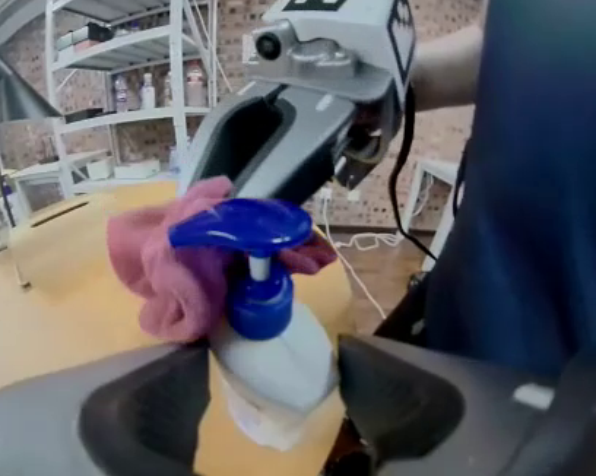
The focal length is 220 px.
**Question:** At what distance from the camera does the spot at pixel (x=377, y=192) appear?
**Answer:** 175 centimeters

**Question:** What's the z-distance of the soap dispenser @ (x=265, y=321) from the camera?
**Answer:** 8 centimeters

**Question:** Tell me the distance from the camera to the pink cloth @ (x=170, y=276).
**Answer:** 6 centimeters

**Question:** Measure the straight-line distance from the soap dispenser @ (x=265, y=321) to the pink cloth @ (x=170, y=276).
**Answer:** 4 centimeters

